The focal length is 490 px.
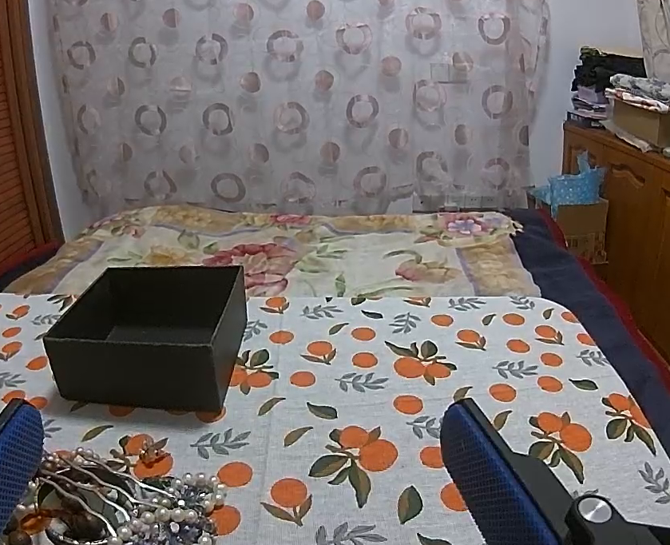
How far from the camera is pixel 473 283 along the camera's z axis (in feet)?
3.705

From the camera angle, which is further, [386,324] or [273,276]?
[273,276]

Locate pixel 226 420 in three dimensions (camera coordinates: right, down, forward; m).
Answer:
(-0.072, 0.102, 0.319)

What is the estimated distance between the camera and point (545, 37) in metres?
1.949

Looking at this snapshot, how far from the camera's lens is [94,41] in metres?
1.926

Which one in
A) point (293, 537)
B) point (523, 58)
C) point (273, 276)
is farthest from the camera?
point (523, 58)

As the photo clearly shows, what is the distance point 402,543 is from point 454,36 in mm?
2140

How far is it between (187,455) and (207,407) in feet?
0.138

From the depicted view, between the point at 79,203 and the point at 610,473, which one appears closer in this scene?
the point at 610,473

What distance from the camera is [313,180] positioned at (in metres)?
2.236

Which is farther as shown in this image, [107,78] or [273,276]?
[107,78]

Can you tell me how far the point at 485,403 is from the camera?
1.094 ft

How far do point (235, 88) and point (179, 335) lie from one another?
188.7 centimetres

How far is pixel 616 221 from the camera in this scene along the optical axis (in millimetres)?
1699

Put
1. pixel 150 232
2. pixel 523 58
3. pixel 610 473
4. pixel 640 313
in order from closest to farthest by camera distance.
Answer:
1. pixel 610 473
2. pixel 150 232
3. pixel 640 313
4. pixel 523 58

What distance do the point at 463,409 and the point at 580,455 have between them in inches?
9.31

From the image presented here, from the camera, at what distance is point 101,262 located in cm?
116.9

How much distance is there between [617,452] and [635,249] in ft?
5.242

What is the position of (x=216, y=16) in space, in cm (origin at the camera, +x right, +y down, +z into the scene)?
(-48.5, -113.7, 192.2)

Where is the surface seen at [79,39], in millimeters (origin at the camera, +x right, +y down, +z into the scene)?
(-1167, -1124, 1916)

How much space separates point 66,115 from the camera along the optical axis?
2.065 m

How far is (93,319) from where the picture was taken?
381 millimetres

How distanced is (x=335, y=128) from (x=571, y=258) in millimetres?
1270
